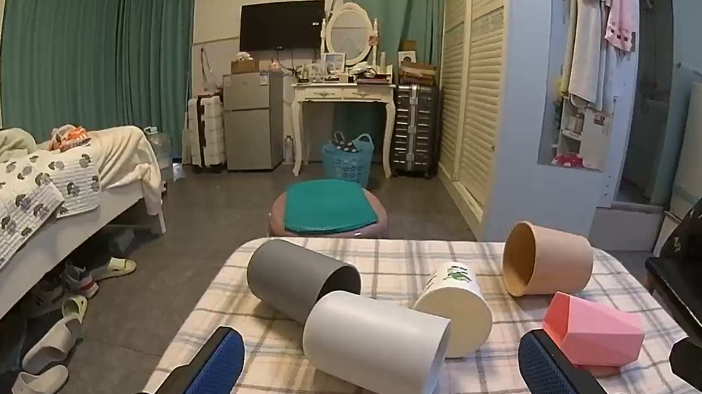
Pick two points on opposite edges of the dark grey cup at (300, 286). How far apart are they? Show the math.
True size ~ 6.7 cm
Endpoints: (289, 318), (314, 251)
Apparent size = sqrt((314 - 289)**2 + (318 - 251)**2) = 72 px
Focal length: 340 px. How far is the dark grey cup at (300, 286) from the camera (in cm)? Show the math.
Depth = focal length * true size / apparent size = 340 * 6.7 / 72 = 31.6 cm
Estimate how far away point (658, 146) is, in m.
1.452
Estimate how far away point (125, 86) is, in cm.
253.3
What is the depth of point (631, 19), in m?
0.982
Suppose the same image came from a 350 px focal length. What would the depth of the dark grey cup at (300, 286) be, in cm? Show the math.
Depth = focal length * true size / apparent size = 350 * 6.7 / 72 = 32.6 cm
